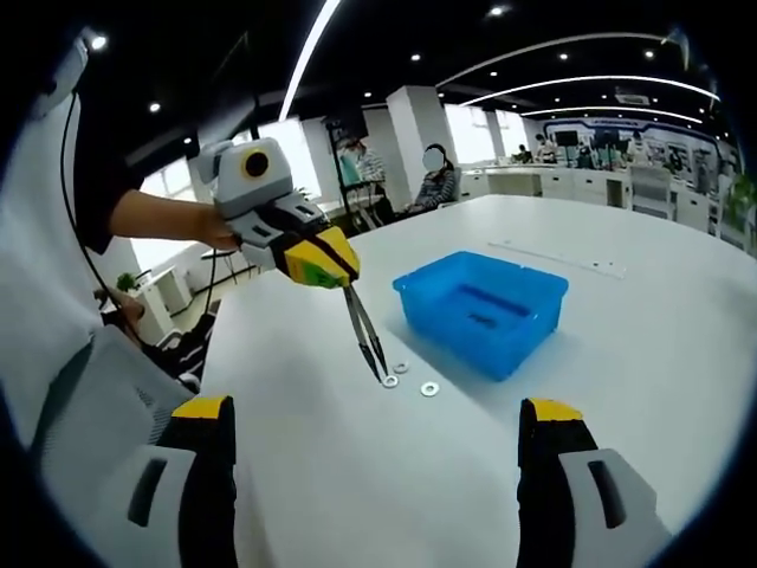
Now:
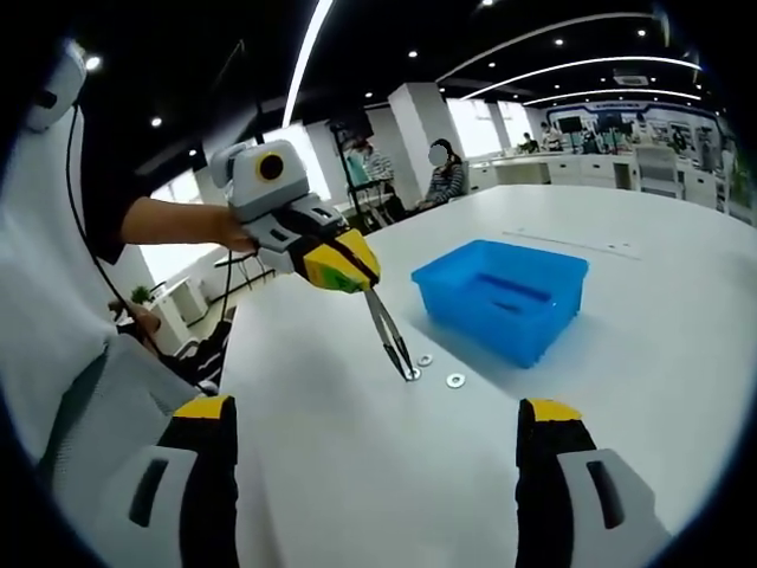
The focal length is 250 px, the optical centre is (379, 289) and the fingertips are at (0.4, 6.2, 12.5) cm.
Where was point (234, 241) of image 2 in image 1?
[217, 239]
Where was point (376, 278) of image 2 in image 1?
[356, 274]
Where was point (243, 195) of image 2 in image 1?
[227, 192]
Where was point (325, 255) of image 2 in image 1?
[306, 251]
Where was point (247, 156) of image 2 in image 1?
[234, 153]
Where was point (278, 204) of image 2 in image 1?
[262, 201]
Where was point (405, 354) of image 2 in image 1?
[382, 357]
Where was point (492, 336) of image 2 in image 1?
[468, 348]
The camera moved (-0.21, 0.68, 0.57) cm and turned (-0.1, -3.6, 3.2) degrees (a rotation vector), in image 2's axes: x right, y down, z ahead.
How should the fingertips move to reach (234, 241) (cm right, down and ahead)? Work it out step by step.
Match in image 1: (217, 239)
Lens distortion: too large to triangulate
Depth ≈ 23.3 cm
Right of the camera ≈ -15.6 cm
Down from the camera ≈ -5.1 cm
From the fingertips = (right, down, depth) − fingertips = (-15.6, -5.1, 23.3) − (0.4, 6.2, 12.5) = (-16.0, -11.3, 10.8) cm
Would the fingertips close on that exact spot? no
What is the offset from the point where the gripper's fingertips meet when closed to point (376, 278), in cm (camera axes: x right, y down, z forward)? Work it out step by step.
Match in image 1: (356, 274)
Lens distortion: small
Corrected for the turn = (356, 274) rotated by (0.1, 3.6, -3.2) degrees = (371, 274)
Shift in x = 371 − 376 = -5 px, too small to triangulate
Depth ≈ 16.5 cm
Right of the camera = (x − centre x) × depth / focal length = (376 − 379) × 16.5 / 250 = -0.2 cm
Down from the camera = (y − centre y) × depth / focal length = (278 − 289) × 16.5 / 250 = -0.7 cm
From the fingertips = (right, down, depth) − fingertips = (-0.2, -0.7, 16.5) − (0.4, 6.2, 12.5) = (-0.6, -6.9, 4.0) cm
Would the fingertips close on that exact spot? no
